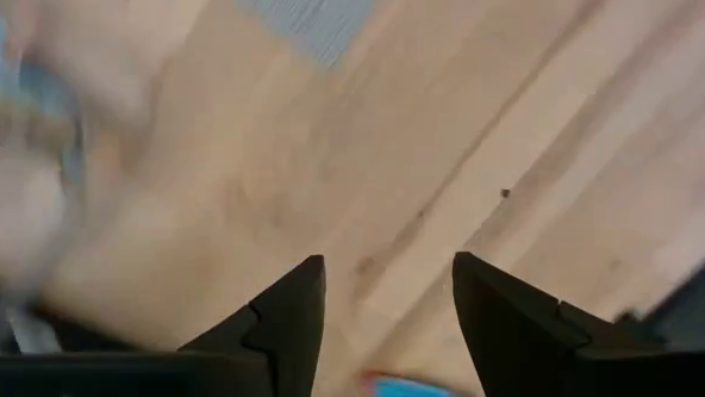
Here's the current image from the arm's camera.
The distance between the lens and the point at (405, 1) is 234 mm.
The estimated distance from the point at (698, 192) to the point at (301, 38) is 330 mm.
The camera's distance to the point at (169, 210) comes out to 269 mm.
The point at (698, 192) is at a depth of 307 mm.
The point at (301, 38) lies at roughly 236 mm from the camera.
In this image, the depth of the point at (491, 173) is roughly 283 mm.
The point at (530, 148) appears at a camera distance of 279 mm.
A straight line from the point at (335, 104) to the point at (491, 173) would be 125 mm long.
